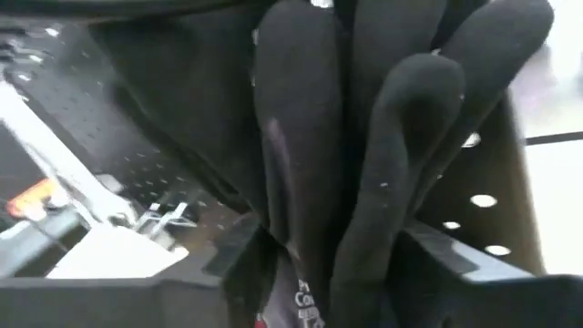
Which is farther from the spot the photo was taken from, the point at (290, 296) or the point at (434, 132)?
the point at (290, 296)
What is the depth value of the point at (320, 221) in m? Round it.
The depth is 0.08 metres.
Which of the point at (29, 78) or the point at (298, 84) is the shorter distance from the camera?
That's the point at (298, 84).
